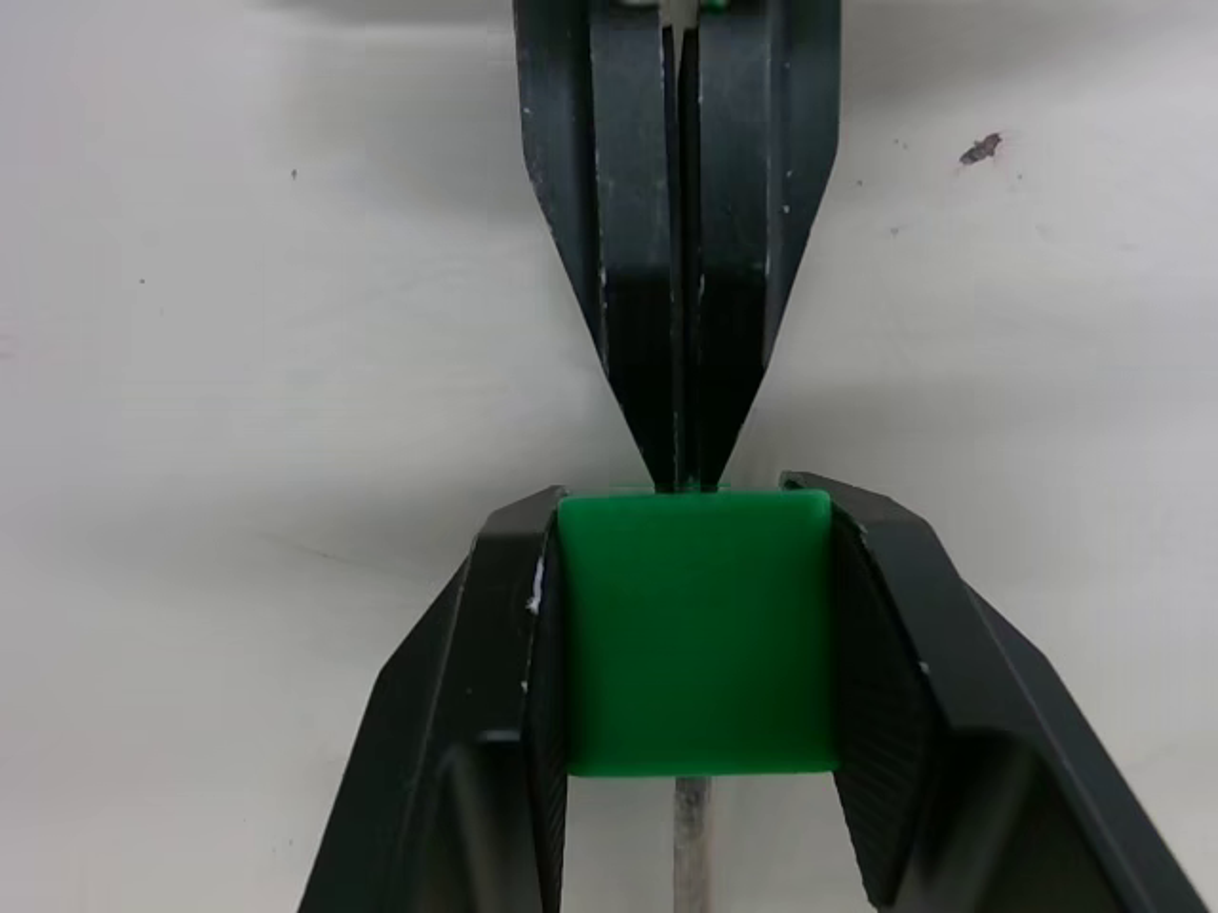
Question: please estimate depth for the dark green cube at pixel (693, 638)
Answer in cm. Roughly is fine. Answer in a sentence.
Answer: Measured from the camera, the dark green cube at pixel (693, 638) is 8 centimeters away.

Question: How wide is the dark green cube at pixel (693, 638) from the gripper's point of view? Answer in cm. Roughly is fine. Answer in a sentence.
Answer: Side to side, the width of the dark green cube at pixel (693, 638) is about 3 centimeters.

